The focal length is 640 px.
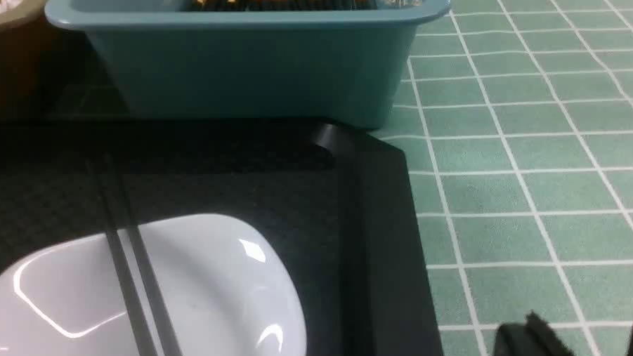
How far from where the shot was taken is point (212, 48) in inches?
14.18

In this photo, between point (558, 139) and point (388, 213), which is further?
point (558, 139)

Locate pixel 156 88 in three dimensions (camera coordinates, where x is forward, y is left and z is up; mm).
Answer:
(387, 95, 53)

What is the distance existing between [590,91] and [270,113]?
215mm

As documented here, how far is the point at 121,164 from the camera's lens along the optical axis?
1.214 feet

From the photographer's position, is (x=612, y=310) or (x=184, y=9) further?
(x=184, y=9)

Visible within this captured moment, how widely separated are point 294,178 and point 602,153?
0.181 m

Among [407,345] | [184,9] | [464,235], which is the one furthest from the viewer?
[184,9]

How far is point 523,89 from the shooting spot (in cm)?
43.1

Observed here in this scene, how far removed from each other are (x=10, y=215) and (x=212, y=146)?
11.3 centimetres

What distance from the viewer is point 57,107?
1.413ft

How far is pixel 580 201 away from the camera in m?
0.334

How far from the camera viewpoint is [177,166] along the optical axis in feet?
1.207

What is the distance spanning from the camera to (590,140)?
0.379 m

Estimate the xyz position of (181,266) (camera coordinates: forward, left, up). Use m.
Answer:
(0.289, 0.061, -0.040)

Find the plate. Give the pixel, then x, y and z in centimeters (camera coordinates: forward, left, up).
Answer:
(220, 304), at (27.3, 4.1, -5.4)

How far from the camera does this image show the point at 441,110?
414 mm

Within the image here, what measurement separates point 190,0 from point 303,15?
247 mm
